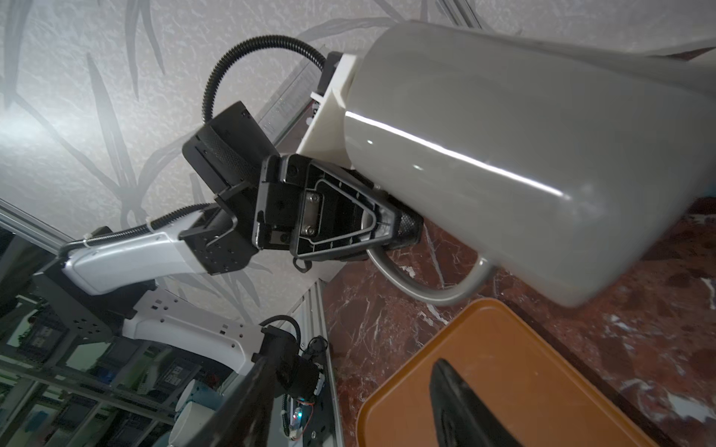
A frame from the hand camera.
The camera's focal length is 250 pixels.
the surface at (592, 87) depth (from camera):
6.8 cm
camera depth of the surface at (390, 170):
11.7 cm
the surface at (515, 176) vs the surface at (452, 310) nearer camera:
the surface at (515, 176)
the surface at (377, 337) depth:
45.7 cm
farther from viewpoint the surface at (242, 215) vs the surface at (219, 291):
the surface at (219, 291)
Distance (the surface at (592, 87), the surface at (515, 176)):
2.7 cm
